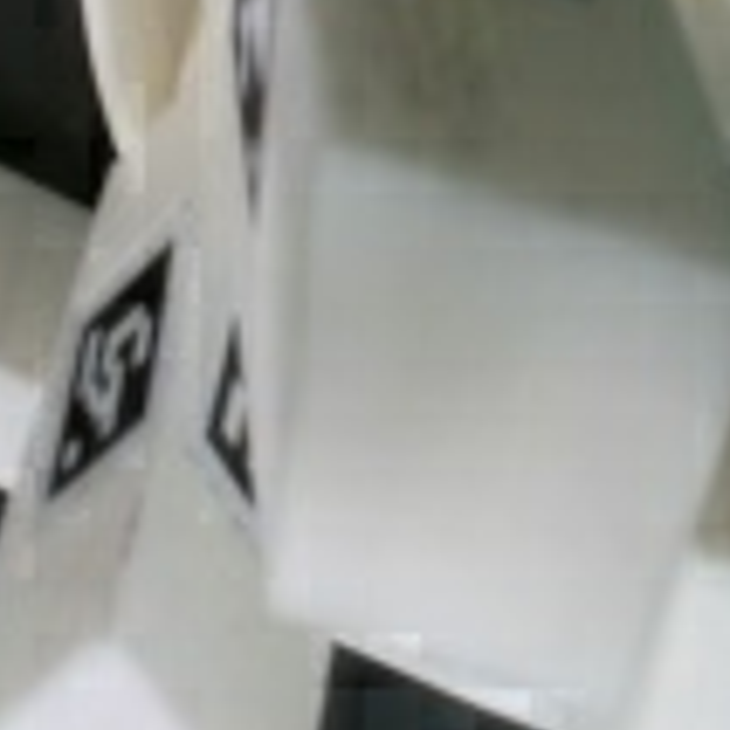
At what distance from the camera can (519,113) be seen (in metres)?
0.09

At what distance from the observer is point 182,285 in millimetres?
150

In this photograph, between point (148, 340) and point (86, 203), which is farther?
point (86, 203)

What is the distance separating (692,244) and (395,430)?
2.5 cm

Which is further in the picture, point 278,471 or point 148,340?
point 148,340

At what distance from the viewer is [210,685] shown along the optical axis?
14.1 centimetres

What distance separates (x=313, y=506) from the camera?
0.10m

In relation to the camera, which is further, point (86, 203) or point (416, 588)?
point (86, 203)

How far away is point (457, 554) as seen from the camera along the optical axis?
99 millimetres

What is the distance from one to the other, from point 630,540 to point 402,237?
0.090 feet

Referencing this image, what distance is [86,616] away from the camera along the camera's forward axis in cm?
13.4

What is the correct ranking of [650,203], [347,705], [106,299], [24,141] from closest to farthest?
[650,203] < [106,299] < [24,141] < [347,705]

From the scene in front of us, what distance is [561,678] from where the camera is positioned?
10.6 cm

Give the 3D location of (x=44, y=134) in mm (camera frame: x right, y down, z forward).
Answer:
(-66, -27, 221)

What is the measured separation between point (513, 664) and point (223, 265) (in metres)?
0.06

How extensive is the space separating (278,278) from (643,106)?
0.104 ft

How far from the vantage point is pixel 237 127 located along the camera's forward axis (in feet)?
0.40

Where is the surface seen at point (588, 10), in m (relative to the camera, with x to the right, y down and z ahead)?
(0.019, -0.017, 0.093)

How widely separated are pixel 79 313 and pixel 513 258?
0.334 ft

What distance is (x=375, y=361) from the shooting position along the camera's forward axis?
8.9 cm

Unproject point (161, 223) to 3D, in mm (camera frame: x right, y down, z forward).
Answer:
(-30, -12, 161)

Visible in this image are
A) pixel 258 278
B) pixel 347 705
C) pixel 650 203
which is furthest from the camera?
pixel 347 705
